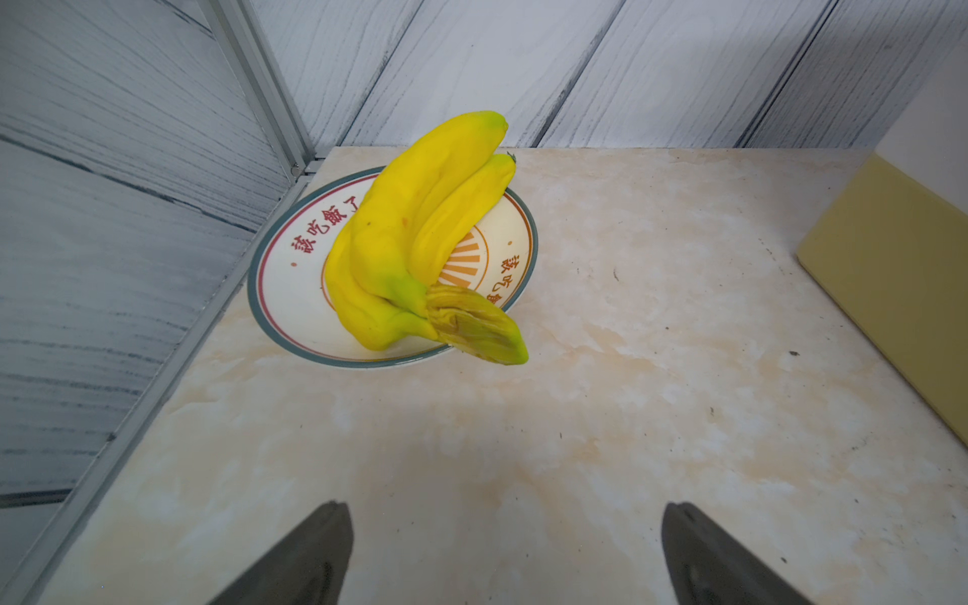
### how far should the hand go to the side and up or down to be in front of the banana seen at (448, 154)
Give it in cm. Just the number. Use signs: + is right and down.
[-3, -8]

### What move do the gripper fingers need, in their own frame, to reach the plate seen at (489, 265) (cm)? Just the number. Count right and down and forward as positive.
[0, -1, 17]

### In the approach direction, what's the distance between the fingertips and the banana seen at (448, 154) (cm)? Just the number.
18

